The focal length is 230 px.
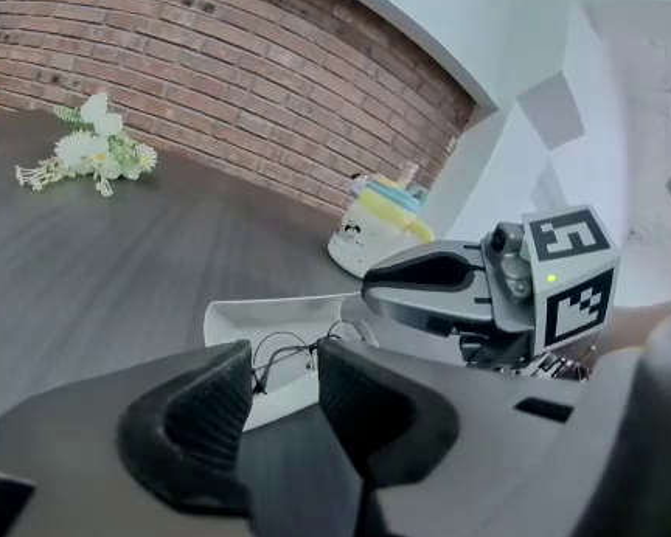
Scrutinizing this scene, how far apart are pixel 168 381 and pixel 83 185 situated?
1.088 ft

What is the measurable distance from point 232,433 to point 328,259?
1.107ft

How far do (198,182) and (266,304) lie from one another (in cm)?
35.8

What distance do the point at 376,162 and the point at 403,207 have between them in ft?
1.818

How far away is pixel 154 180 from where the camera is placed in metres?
0.304

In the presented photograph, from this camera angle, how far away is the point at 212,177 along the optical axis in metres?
0.462

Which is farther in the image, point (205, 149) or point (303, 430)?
point (205, 149)

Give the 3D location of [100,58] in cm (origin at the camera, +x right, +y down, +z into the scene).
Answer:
(-67.6, -62.1, 29.5)

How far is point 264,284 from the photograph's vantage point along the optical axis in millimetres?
261

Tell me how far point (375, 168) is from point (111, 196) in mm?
834

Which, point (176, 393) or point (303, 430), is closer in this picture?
point (176, 393)

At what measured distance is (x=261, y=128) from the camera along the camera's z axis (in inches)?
24.76

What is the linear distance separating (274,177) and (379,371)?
0.773 meters

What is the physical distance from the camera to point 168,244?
21.6cm

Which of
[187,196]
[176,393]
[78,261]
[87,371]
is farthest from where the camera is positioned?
[187,196]

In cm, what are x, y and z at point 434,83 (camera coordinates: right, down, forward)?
(41.5, -67.8, 72.4)

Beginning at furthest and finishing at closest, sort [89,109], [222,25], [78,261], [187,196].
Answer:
[222,25]
[187,196]
[89,109]
[78,261]

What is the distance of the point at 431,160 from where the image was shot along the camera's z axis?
0.912 metres

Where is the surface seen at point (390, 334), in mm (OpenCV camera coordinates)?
(75, 88, 320)

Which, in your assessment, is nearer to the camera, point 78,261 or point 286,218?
point 78,261

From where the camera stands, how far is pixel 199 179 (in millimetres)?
416

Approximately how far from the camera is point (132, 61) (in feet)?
1.160

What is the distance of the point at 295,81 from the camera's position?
580 millimetres
